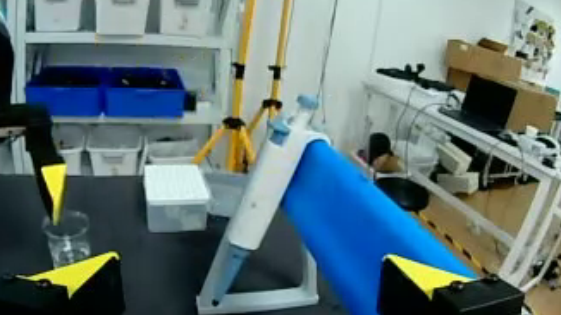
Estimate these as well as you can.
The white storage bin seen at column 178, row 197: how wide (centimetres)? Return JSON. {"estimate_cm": 10.2}
